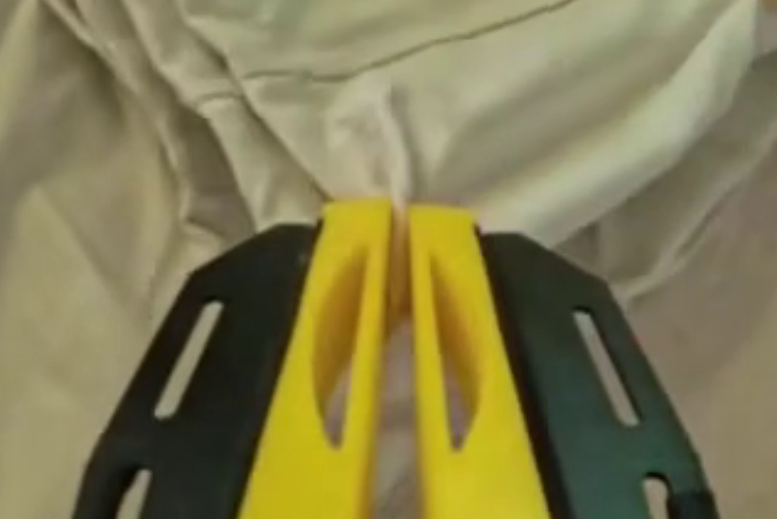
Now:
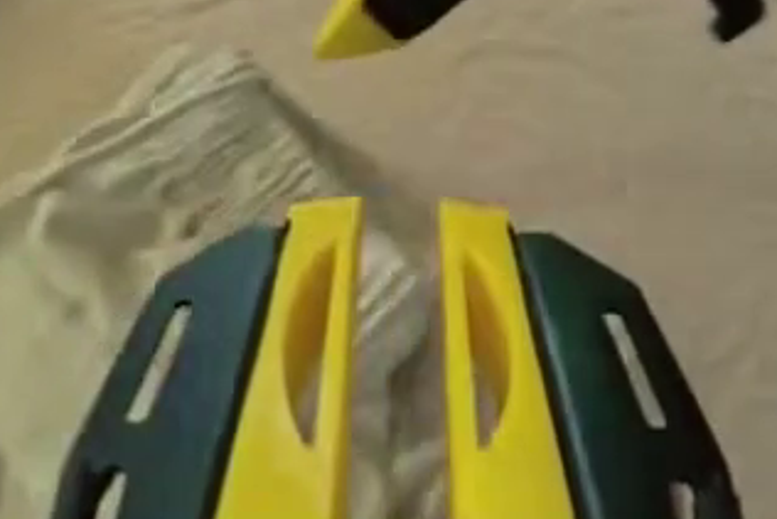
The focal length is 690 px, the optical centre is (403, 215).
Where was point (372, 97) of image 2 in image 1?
out of view
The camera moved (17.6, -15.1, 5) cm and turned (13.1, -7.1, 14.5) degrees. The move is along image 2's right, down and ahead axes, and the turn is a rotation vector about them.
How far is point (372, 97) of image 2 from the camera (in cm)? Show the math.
Same point in image 1: out of view, so can't triangulate
Estimated depth ≈ 35.6 cm
